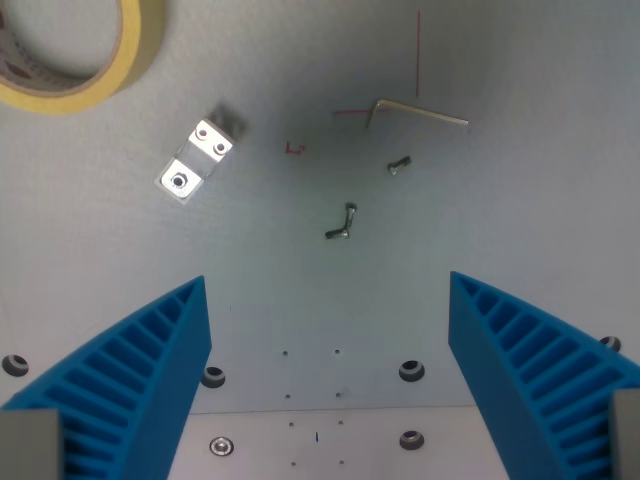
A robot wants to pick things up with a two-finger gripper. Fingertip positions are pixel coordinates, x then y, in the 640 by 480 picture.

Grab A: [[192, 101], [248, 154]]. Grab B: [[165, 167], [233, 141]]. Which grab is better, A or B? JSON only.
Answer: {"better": "A", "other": "too_narrow"}

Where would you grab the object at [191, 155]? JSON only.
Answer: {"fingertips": [[168, 130], [228, 178]]}

